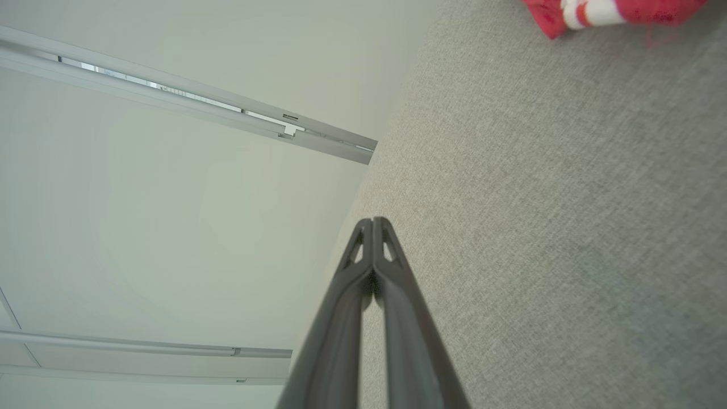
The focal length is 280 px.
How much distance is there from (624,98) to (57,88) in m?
0.874

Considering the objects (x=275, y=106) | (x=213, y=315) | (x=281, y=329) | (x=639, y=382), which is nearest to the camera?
(x=639, y=382)

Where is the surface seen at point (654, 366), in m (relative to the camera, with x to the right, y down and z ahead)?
(0.104, 0.059, 0.094)

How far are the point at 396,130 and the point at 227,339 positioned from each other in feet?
3.274

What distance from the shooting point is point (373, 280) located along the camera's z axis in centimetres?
8.1

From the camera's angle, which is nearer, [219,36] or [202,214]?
[219,36]

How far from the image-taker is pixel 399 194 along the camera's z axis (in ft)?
0.946

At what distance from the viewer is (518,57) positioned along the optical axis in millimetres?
181

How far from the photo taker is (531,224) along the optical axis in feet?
0.481

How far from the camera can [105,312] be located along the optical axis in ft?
2.800

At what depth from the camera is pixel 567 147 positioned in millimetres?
138

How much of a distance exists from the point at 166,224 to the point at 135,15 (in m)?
0.478

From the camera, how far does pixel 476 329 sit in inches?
6.48

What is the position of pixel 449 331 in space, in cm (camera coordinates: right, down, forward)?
(5.7, 8.5, 18.3)

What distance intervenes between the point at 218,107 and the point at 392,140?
48.4 centimetres

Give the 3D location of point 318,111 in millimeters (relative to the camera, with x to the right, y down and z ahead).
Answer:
(-109, -224, 693)

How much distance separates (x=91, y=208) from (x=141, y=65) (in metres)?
0.393

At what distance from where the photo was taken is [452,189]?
21.1 centimetres

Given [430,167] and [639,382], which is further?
[430,167]

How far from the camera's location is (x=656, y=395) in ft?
0.300

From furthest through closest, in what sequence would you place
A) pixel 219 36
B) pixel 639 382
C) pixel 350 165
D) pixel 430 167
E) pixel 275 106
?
pixel 350 165 > pixel 275 106 > pixel 219 36 > pixel 430 167 > pixel 639 382

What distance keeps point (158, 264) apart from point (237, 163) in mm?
396

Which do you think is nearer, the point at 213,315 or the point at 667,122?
the point at 667,122
